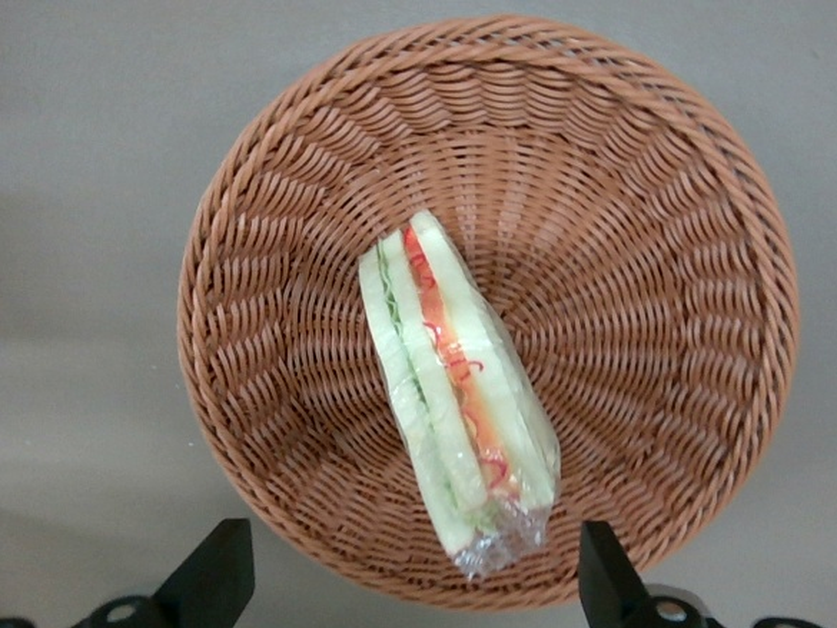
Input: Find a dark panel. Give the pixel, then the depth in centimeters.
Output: I can't tell, because I don't see any dark panel.
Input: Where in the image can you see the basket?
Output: (645,285)
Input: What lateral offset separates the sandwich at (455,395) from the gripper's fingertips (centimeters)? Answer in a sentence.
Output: The lateral offset of the sandwich at (455,395) from the gripper fingertips is 1.0 cm to the right.
